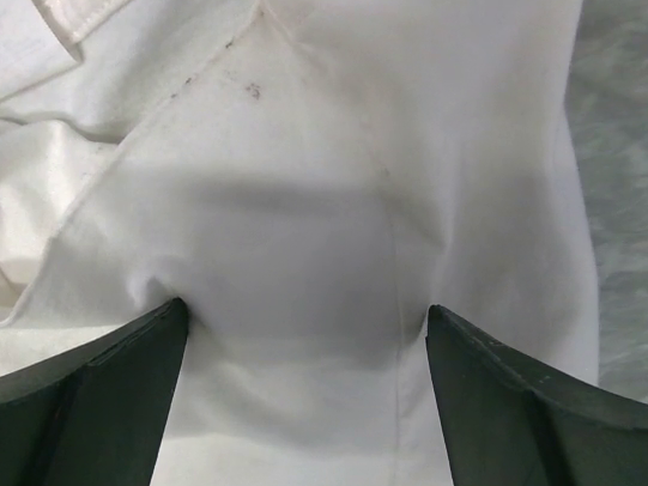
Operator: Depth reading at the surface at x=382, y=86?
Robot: 12.9 cm
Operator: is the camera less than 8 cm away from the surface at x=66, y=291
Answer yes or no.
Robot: No
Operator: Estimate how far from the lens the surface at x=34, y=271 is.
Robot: 13.9 cm
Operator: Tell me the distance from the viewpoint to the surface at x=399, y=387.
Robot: 16.1 cm
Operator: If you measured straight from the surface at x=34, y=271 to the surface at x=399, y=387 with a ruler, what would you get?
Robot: 12.3 cm
